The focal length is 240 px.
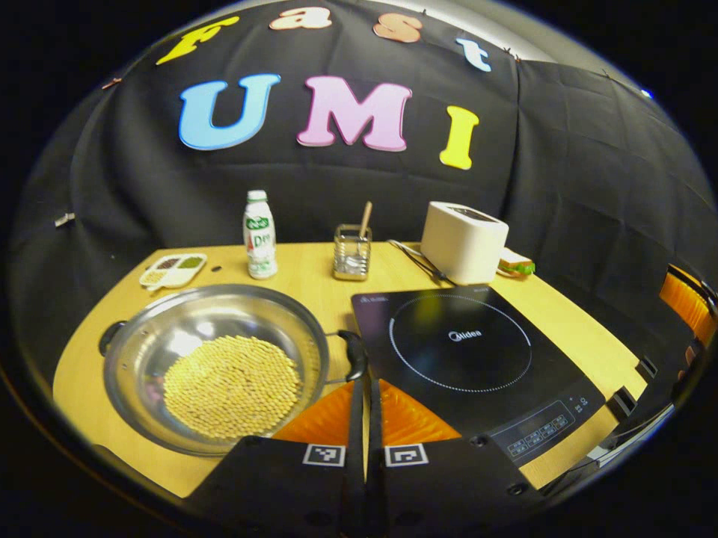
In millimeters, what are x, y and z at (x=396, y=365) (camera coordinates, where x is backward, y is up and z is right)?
(-232, -116, 39)

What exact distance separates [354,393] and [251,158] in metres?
0.749

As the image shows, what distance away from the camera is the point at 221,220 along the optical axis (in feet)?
2.204

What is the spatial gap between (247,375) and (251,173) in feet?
2.137

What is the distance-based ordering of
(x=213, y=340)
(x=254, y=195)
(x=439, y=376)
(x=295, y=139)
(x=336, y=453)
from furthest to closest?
(x=295, y=139), (x=254, y=195), (x=213, y=340), (x=439, y=376), (x=336, y=453)

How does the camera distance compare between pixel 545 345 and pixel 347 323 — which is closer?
pixel 545 345

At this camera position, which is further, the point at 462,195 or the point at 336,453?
the point at 462,195

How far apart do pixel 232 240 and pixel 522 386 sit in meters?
0.842

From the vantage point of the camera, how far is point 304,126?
0.602 metres

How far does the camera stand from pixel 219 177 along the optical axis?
23.77 inches

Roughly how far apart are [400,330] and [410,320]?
2.7cm

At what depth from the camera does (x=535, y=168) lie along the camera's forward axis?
72.0 cm

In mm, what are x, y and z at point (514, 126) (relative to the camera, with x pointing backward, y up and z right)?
(-712, 730, 684)

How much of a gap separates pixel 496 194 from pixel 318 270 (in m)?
0.867

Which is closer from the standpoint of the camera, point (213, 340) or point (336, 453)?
point (336, 453)

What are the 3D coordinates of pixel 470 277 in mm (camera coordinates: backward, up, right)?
(-462, -20, 233)

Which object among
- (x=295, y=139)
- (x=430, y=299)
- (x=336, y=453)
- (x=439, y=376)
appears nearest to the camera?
(x=336, y=453)

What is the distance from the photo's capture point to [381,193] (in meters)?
0.781

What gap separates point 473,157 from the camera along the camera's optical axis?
0.763m

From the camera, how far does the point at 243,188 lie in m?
0.650

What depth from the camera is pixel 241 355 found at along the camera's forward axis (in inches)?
10.52

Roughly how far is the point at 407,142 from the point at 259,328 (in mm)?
759

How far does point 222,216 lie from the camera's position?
668mm
